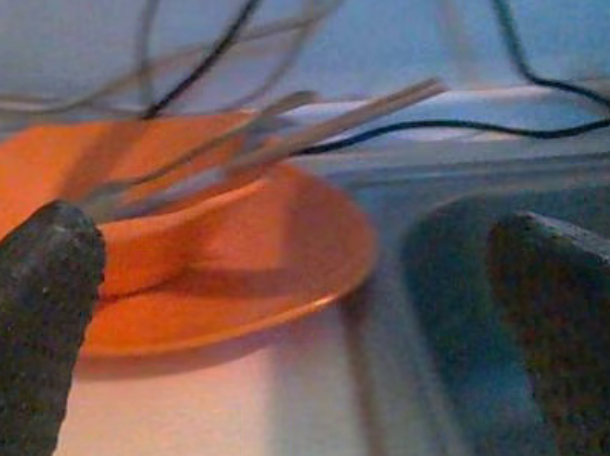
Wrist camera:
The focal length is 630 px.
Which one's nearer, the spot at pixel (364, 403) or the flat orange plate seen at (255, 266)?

Weighing the spot at pixel (364, 403) against the flat orange plate seen at (255, 266) for camera distance, the nearer is the spot at pixel (364, 403).

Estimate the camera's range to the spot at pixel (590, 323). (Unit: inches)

In camera coordinates, the spot at pixel (590, 323) has a depth of 3.1 in.

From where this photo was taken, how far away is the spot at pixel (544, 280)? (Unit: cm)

The camera is separated from the spot at pixel (544, 280) by 8.8 cm.

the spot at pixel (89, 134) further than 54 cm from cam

no

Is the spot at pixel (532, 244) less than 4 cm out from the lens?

no

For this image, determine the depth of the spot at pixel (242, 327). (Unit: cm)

In camera coordinates, the spot at pixel (242, 327) has a depth of 26.9 cm.

